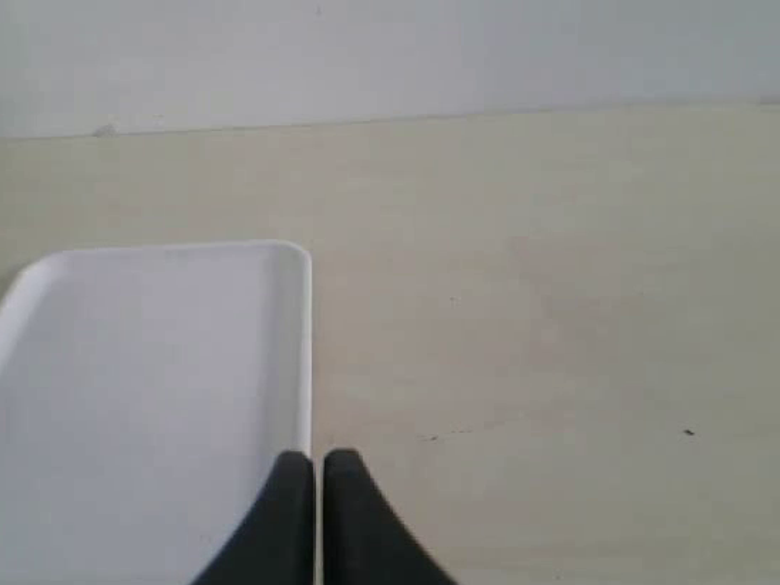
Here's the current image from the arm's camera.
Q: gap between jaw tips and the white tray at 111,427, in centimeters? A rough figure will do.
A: 29 centimetres
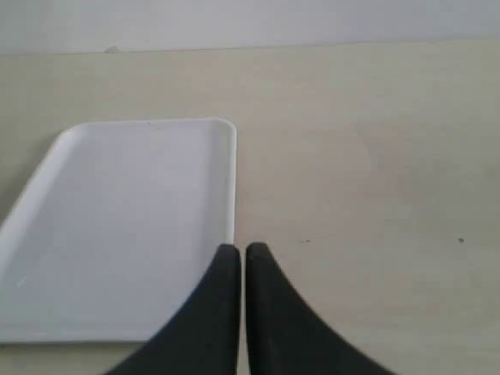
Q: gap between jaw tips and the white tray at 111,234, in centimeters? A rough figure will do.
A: 29 centimetres
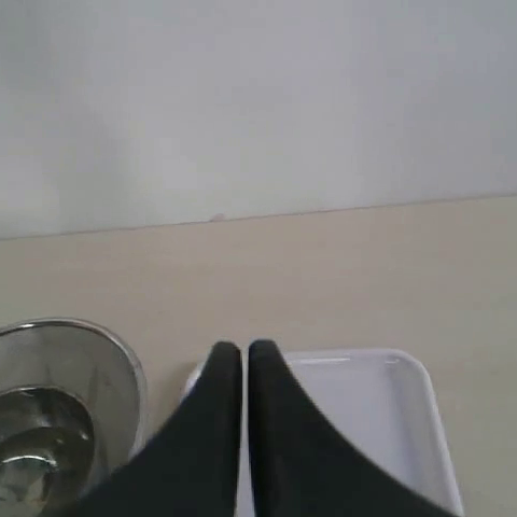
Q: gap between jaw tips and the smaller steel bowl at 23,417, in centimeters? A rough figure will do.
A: 35 centimetres
